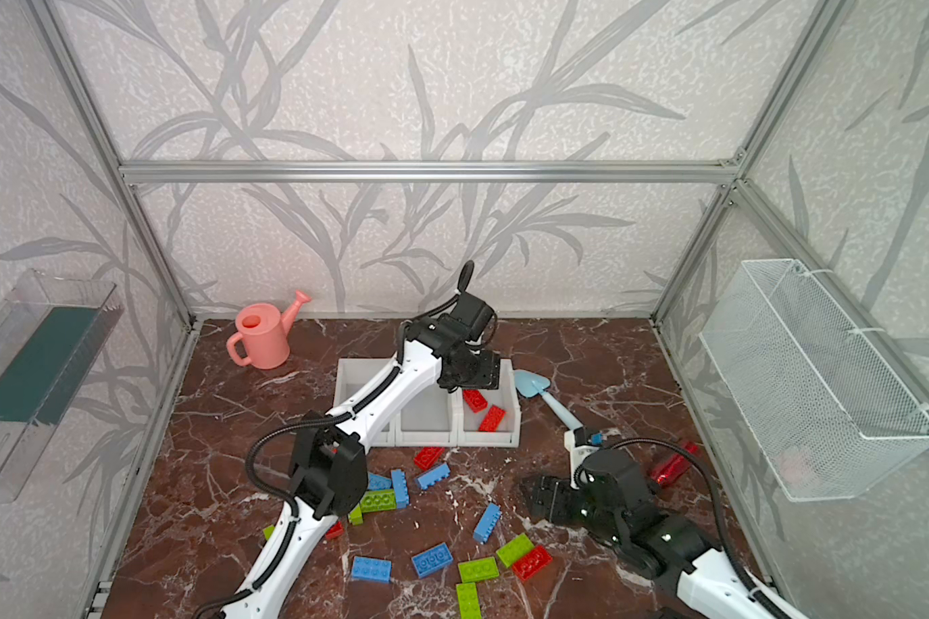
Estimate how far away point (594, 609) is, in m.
0.808
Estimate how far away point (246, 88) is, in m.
0.863
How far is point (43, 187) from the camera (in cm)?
79.1
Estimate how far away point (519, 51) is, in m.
0.824
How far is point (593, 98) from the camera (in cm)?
87.8
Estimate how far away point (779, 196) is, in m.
0.892
